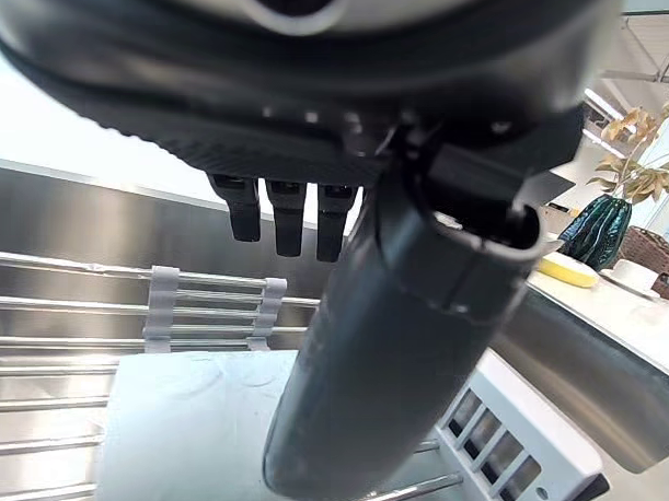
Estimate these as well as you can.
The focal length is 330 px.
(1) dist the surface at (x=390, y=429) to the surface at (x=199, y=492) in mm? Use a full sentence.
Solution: The estimated distance from the surface at (x=199, y=492) to the surface at (x=390, y=429) is 108 millimetres.
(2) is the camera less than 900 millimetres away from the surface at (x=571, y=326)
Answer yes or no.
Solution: Yes
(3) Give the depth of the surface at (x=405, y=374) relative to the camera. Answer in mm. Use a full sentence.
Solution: The surface at (x=405, y=374) lies at roughly 64 millimetres from the camera.
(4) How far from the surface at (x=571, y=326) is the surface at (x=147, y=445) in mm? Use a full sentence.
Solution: Measured point to point, the surface at (x=147, y=445) and the surface at (x=571, y=326) are 550 millimetres apart.
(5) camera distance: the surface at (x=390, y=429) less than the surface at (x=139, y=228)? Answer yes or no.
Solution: Yes
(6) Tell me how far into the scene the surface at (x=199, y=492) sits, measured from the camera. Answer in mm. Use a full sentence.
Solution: From the look of it, the surface at (x=199, y=492) is 132 millimetres from the camera.
